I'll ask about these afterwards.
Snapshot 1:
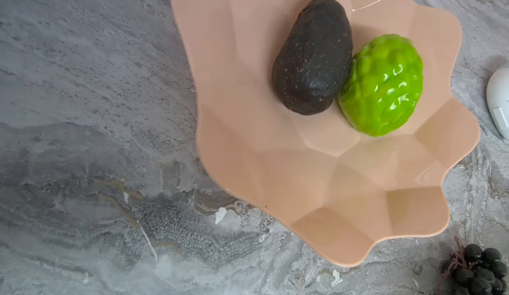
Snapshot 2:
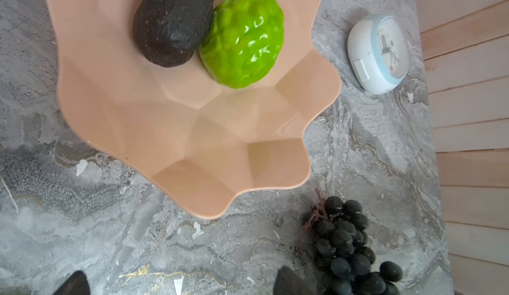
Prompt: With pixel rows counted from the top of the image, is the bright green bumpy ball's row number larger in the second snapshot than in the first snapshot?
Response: no

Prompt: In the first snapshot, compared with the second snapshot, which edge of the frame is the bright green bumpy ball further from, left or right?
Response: left

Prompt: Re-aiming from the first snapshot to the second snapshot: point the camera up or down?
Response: down

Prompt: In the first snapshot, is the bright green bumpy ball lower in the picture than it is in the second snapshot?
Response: yes

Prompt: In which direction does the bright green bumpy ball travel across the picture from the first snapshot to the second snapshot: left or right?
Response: left

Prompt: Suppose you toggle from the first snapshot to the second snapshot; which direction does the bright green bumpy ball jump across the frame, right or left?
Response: left

